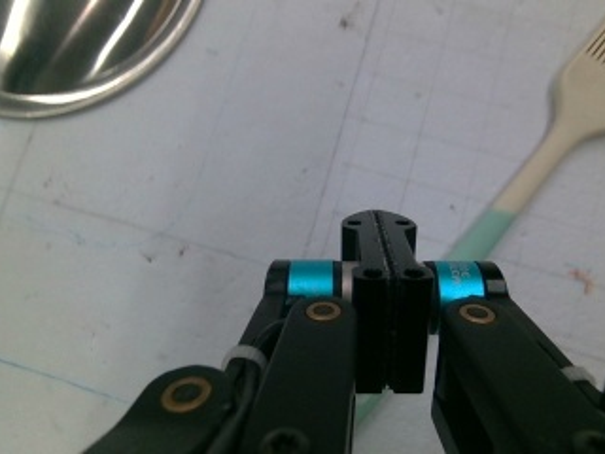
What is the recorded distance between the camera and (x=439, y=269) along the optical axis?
7.5 centimetres

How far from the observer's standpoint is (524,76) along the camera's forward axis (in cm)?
15.6

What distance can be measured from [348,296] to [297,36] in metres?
0.134

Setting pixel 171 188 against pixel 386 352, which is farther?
pixel 171 188

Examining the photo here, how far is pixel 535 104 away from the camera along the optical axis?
0.154 metres

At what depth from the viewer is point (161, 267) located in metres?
0.165

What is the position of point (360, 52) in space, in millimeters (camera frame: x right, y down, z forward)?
(24, -72, 167)

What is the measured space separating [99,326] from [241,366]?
0.126 metres

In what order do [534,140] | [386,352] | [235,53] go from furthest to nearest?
1. [235,53]
2. [534,140]
3. [386,352]

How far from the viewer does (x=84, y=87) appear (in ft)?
0.575

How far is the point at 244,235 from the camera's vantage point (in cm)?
16.3

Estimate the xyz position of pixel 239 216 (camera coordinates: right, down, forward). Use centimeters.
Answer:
(-2.4, -0.4, 16.4)

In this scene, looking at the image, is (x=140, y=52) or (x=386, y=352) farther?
(x=140, y=52)

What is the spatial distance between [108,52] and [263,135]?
74 mm

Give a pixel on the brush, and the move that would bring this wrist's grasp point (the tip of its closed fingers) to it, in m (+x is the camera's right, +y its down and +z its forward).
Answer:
(539, 161), offset (0.073, -0.032, 0.039)

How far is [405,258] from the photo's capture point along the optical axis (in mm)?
76

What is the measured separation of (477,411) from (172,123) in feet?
0.515

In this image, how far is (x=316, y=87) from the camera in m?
0.167
